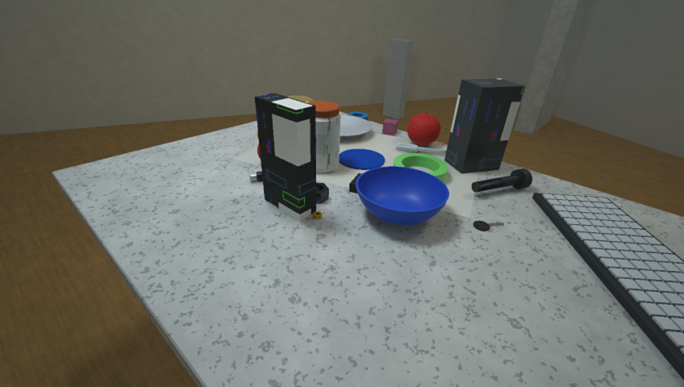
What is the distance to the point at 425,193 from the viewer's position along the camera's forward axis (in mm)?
564

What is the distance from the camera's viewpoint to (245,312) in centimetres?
36.4

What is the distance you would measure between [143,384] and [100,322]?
1.036ft

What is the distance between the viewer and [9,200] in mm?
1693

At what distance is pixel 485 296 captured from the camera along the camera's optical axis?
39.8 centimetres

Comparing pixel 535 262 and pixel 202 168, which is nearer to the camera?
pixel 535 262

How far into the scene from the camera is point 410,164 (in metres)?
0.702

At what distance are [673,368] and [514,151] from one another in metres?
2.456

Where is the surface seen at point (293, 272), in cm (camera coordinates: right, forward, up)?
(-6.2, 42.0, -10.2)

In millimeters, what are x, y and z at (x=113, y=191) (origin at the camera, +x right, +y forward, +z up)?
(-400, 573, 4)

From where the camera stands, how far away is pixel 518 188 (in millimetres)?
631

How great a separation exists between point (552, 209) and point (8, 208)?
7.499 feet

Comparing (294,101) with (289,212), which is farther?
(289,212)

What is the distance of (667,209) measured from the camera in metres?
1.863

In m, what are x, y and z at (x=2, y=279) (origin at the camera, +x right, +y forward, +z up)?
(-1.279, 1.237, -0.324)

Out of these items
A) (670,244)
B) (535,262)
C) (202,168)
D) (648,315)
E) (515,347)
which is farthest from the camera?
(202,168)

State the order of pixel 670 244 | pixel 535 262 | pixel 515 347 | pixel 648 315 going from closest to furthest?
pixel 515 347
pixel 648 315
pixel 535 262
pixel 670 244

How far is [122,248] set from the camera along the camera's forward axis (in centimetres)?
44.7

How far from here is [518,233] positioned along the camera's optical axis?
0.511 m

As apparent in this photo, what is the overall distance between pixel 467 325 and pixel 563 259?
0.683 feet

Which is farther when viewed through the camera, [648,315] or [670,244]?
[670,244]

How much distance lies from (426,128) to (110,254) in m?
0.646

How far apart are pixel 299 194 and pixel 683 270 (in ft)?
1.709
